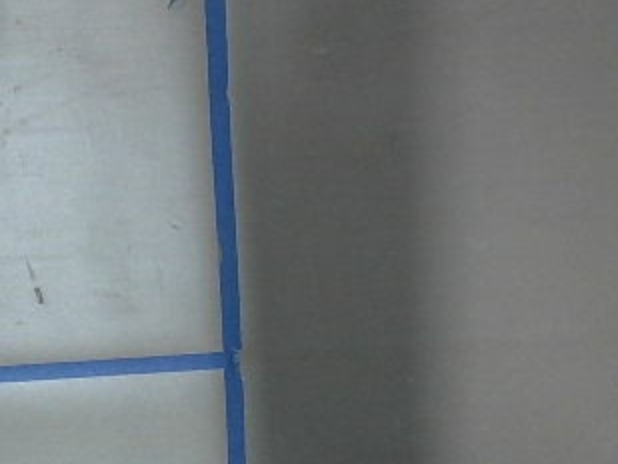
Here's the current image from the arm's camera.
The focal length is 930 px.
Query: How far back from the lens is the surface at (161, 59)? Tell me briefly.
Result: 44.4 centimetres, roughly.
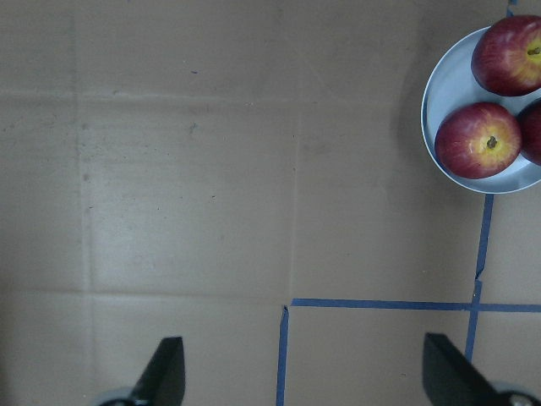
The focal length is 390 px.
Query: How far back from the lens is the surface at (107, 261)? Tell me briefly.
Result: 47.4 centimetres, roughly.
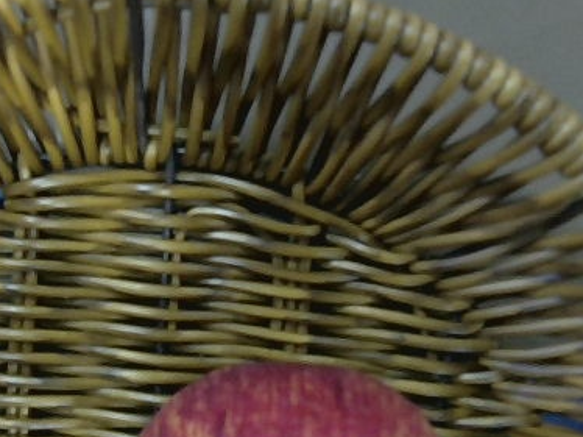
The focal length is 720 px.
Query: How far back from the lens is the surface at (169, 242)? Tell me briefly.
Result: 15.7 centimetres, roughly.
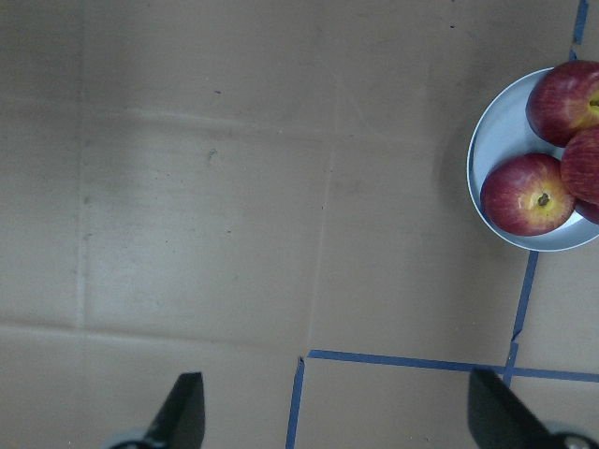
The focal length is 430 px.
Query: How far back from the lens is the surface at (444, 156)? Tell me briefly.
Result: 45.0 centimetres, roughly.
